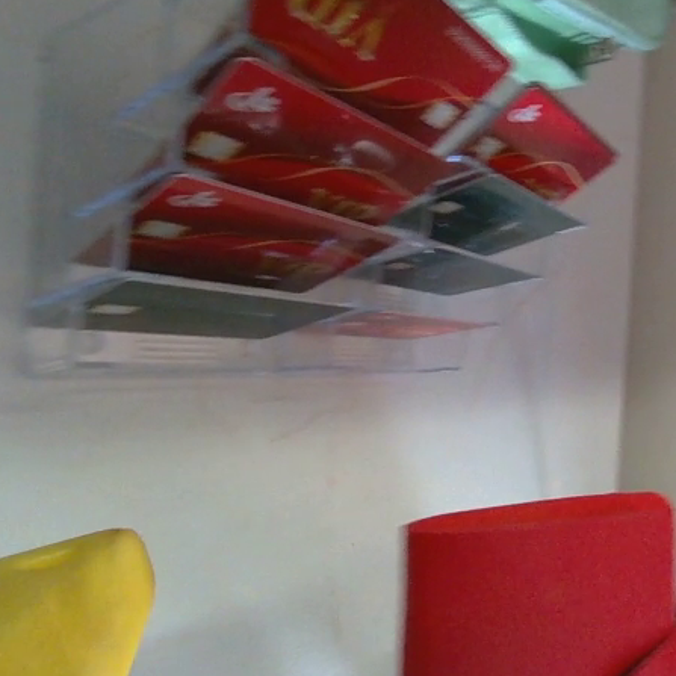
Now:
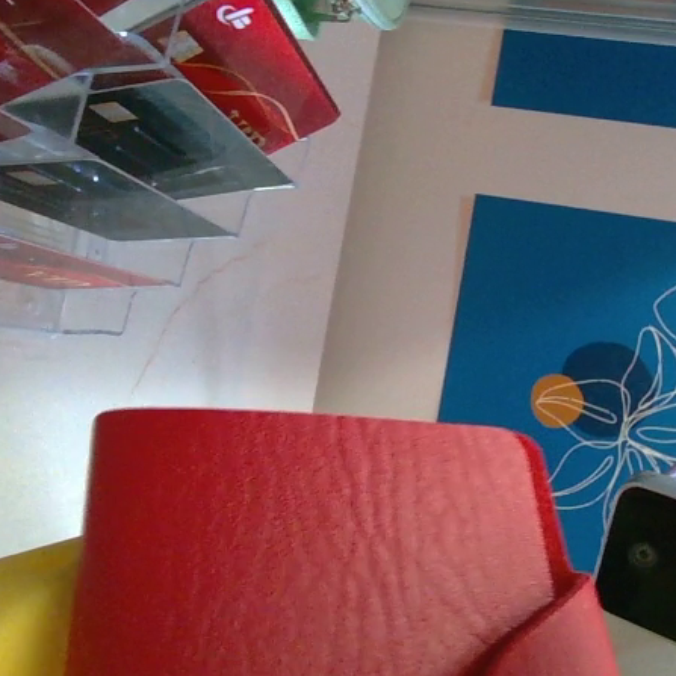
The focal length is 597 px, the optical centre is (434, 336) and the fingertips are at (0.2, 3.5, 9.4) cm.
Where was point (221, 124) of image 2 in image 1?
[521, 195]
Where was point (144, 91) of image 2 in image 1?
[465, 188]
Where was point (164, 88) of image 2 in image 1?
[478, 183]
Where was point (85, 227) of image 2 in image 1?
[427, 289]
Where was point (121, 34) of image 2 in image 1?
[447, 157]
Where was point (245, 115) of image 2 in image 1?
[539, 180]
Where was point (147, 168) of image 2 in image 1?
[467, 237]
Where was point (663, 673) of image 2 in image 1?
out of view
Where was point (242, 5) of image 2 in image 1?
[529, 104]
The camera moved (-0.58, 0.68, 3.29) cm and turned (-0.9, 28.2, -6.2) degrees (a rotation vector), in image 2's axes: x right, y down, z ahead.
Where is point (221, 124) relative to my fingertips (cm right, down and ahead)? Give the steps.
Same point in image 1: (521, 195)
Lens distortion: small
Without the rotation = (521, 195) rotated by (0.9, -28.2, 6.2) degrees = (235, 172)
Shift in y = 172 - 124 = 48 px
Pixels from centre = 172 - 336 = -164 px
Depth = (focal length * move down - pixels from centre * move ahead) / shift = (597 * 0.68 - (-164) * 3.29) / 48 = (405.96 - (-539.56)) / 48 = 945.52 / 48 = 19.7 cm
Right of the camera = (x - centre x) * depth / focal length = (221 - 434) * 19.7 / 597 = -7.0 cm
Down from the camera = (y - centre y) * depth / focal length = (124 - 336) * 19.7 / 597 = -7.0 cm
From the fingertips = (right, down, depth) - fingertips = (-7.0, -7.0, 19.7) - (0.2, 3.5, 9.4) = (-7.2, -10.5, 10.3) cm
Is that point where the fingertips would close? no
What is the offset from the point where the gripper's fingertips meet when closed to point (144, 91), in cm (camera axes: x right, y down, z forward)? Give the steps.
Same point in image 1: (465, 188)
Lens distortion: small
Without the rotation = (465, 188) rotated by (0.9, -28.2, 6.2) degrees = (172, 150)
Shift in y = 150 - 91 = 59 px
Pixels from centre = 150 - 336 = -186 px
Depth = (focal length * move down - pixels from centre * move ahead) / shift = (597 * 0.68 - (-186) * 3.29) / 59 = (405.96 - (-611.94)) / 59 = 1017.9 / 59 = 17.3 cm
Right of the camera = (x - centre x) * depth / focal length = (144 - 434) * 17.3 / 597 = -8.4 cm
Down from the camera = (y - centre y) * depth / focal length = (91 - 336) * 17.3 / 597 = -7.1 cm
From the fingertips = (right, down, depth) - fingertips = (-8.4, -7.1, 17.3) - (0.2, 3.5, 9.4) = (-8.6, -10.6, 7.9) cm
Is that point where the fingertips would close? no
